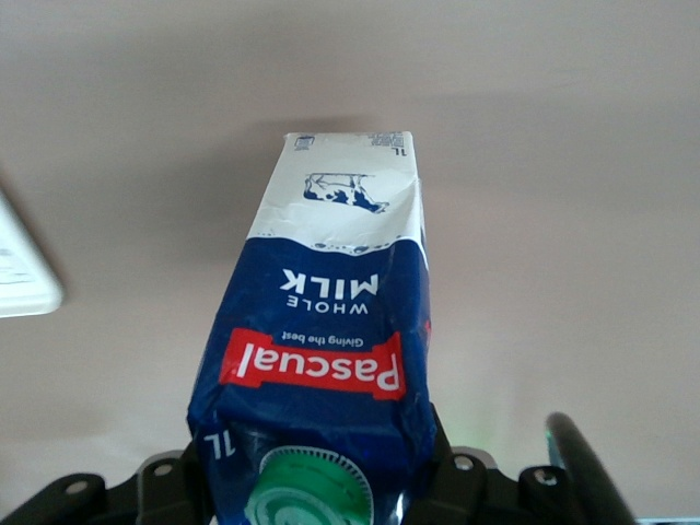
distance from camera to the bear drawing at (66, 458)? not in view
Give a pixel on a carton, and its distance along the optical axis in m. (328, 360), 0.111 meters
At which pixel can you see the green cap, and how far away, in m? (312, 487), 0.095 meters
